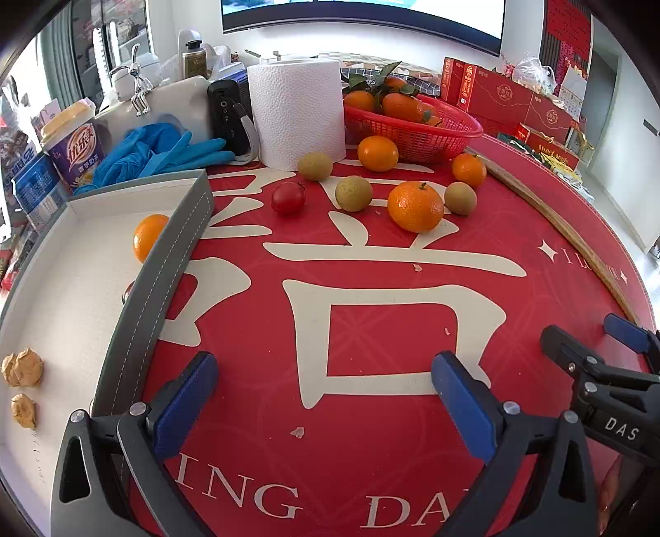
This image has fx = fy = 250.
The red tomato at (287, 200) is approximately 0.9 in in width.
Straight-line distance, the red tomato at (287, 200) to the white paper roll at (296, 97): 3.6 in.
